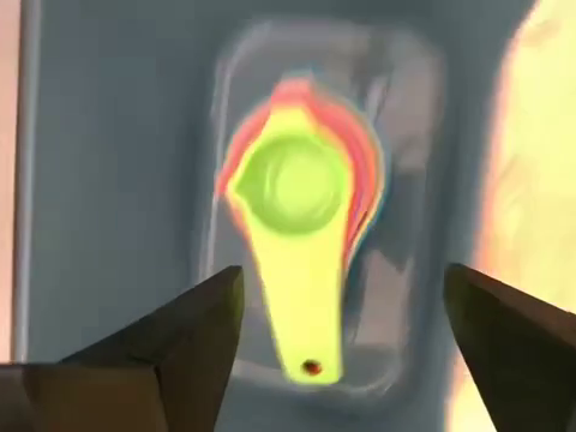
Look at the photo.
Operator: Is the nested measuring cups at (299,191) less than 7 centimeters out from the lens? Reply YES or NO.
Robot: NO
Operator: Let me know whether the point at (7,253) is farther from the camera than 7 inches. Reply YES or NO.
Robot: YES
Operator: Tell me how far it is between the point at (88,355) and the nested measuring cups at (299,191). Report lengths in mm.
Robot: The distance is about 113 millimeters.
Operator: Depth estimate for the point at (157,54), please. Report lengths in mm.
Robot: That's 217 millimeters.
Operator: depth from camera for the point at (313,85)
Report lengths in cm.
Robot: Estimated at 23.6 centimeters.
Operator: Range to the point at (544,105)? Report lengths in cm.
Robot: About 20.0 centimeters from the camera.
